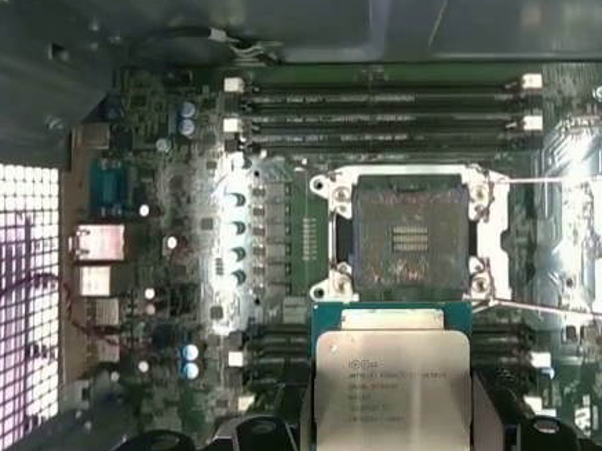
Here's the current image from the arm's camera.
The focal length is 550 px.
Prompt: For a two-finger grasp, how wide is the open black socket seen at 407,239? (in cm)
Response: 7.2 cm.

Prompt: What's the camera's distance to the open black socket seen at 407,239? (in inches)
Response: 11.0 in.

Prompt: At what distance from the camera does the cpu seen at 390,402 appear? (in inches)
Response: 5.7 in.

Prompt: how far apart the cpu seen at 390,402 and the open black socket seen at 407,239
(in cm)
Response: 13.9 cm.

